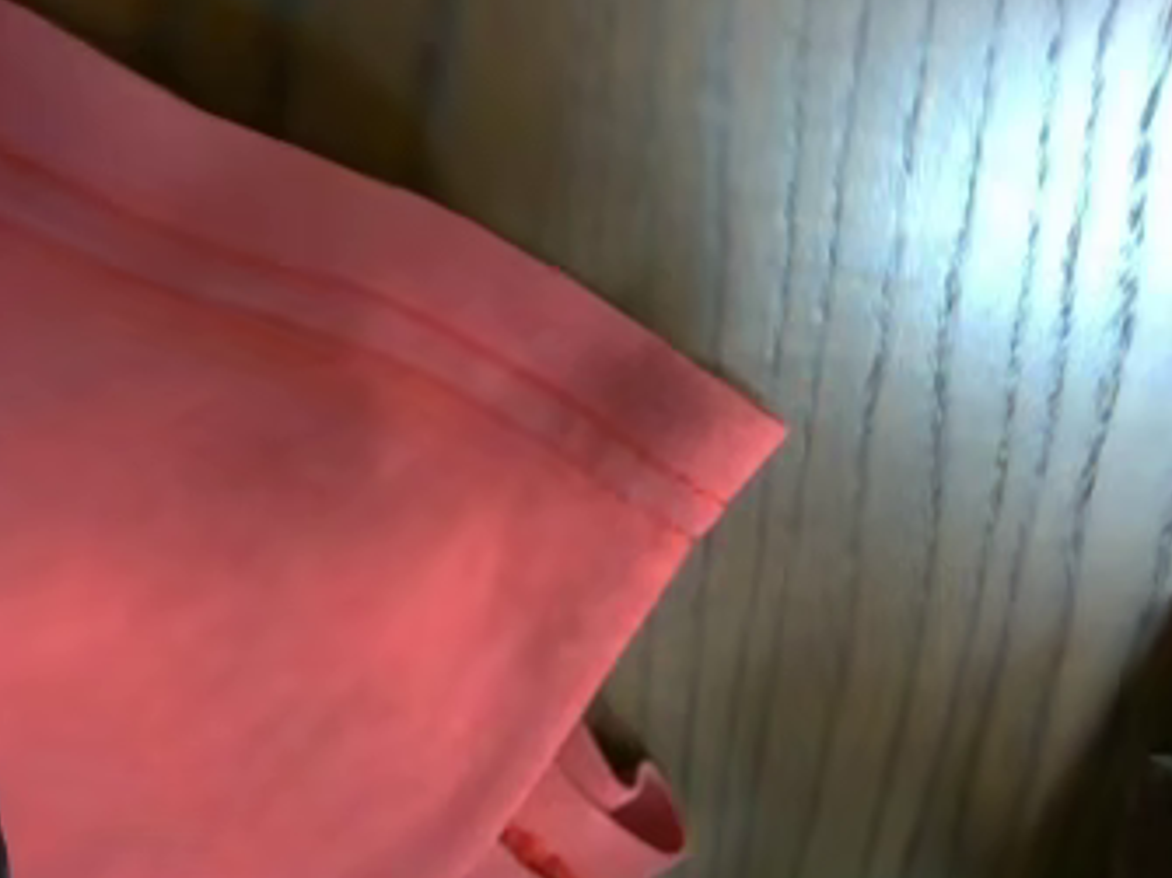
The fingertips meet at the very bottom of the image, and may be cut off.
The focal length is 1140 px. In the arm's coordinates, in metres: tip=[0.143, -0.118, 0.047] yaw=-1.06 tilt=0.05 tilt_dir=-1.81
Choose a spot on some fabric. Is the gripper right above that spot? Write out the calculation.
Fabric: at (36, 445)
Spot straight below the gripper: (536, 518)
Offset right in the picture ≈ -0.063 m
Offset up in the picture ≈ 0.011 m
Picture right, in the arm's axes = (cos(yaw), sin(yaw)) = (cos(-1.06), sin(-1.06)) = (0.489, -0.872)
Picture up, in the arm's axes = (-sin(yaw), cos(yaw)) = (0.872, 0.489)
Move = offset right × picture right + offset up × picture up = -0.063 × (0.489, -0.872) + 0.011 × (0.872, 0.489) = (-0.021, 0.060) m
New position = tip + move = (0.143, -0.118) + (-0.021, 0.060) = (0.122, -0.058) m
Distance to move = √((-0.021)² + 0.060²) = 0.064 m
Lined up (within 0.02 m)? 0.064 ≥ 0.02, so no
